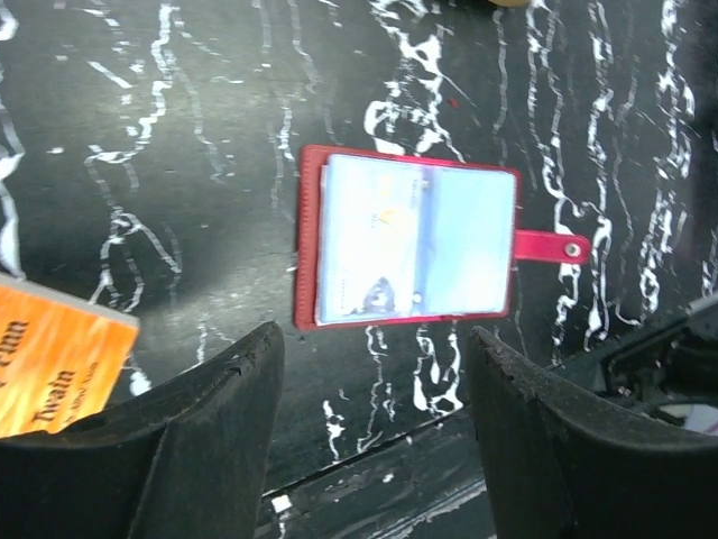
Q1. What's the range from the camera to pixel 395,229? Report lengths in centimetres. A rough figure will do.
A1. 29 cm.

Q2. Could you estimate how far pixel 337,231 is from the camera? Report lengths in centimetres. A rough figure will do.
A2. 27 cm.

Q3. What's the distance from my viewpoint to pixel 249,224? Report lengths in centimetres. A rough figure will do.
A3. 26 cm.

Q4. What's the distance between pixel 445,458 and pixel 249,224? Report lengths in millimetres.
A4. 223 mm.

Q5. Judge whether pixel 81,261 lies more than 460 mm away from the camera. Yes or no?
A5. No.

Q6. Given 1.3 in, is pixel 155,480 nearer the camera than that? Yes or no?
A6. No.

